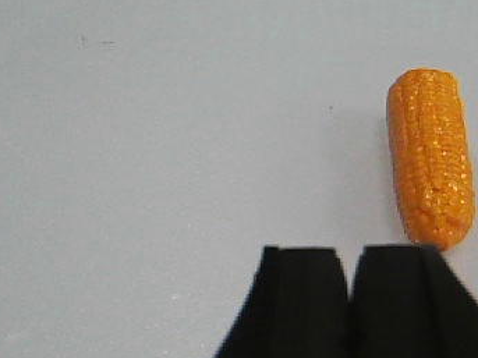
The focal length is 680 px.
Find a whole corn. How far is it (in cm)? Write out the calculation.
Location: (425, 121)
Opposite edges: (393, 164), (467, 153)
Apparent span = sqrt((467 - 393)**2 + (164 - 153)**2) = 75 px
Physical span ~ 3.9 cm
Depth = focal length * physical span / apparent span = 680 * 3.9 / 75 = 35.4 cm
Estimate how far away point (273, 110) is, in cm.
45.2
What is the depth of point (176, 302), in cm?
31.7
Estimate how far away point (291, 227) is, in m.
0.36
